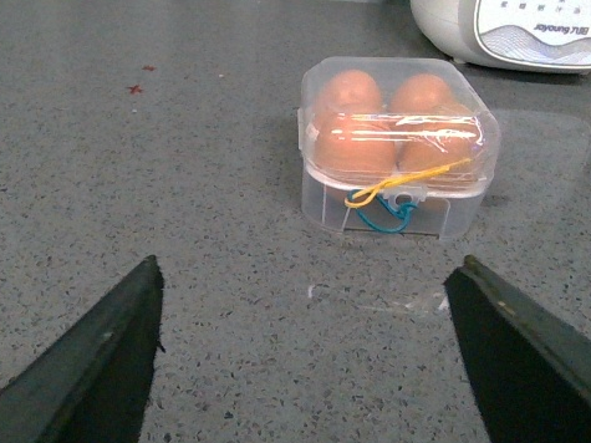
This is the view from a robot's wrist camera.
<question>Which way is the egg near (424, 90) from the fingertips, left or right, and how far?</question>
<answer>8.8 centimeters right, approximately.</answer>
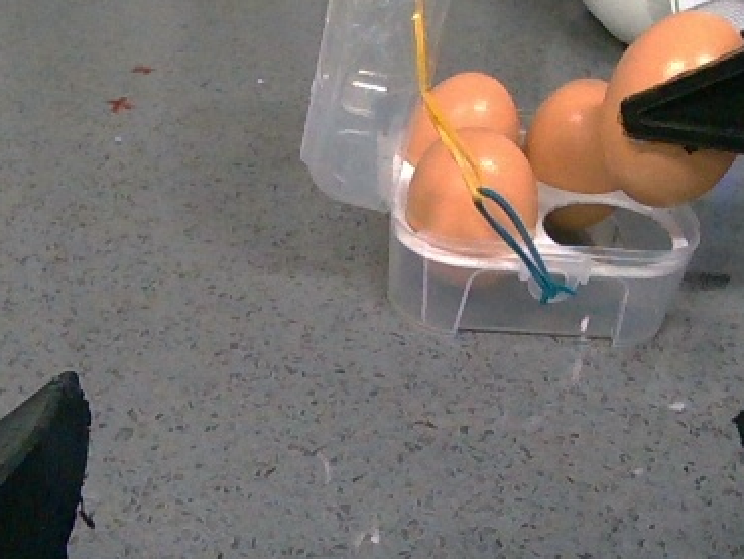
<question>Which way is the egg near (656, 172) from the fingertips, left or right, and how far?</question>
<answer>8.4 centimeters right, approximately.</answer>
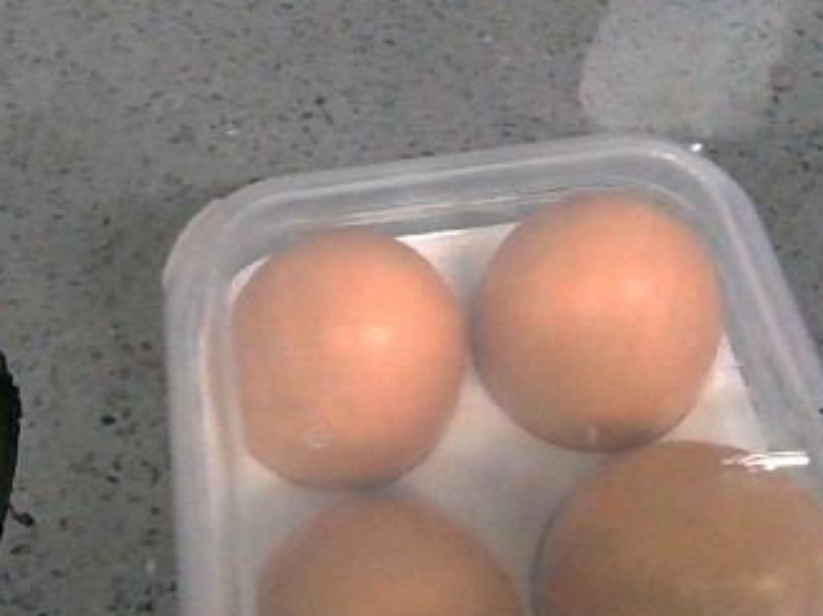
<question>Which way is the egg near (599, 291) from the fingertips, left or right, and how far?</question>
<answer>3.3 centimeters right, approximately.</answer>
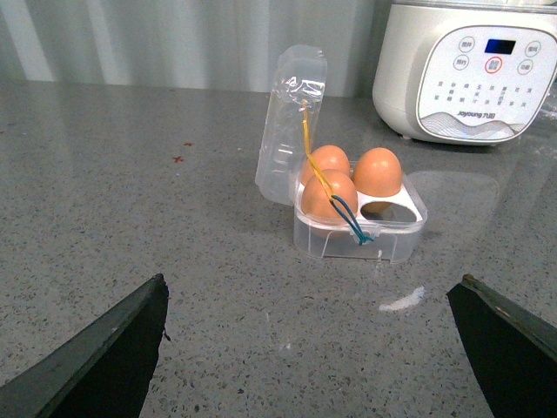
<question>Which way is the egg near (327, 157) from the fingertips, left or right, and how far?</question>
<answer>3.2 centimeters right, approximately.</answer>
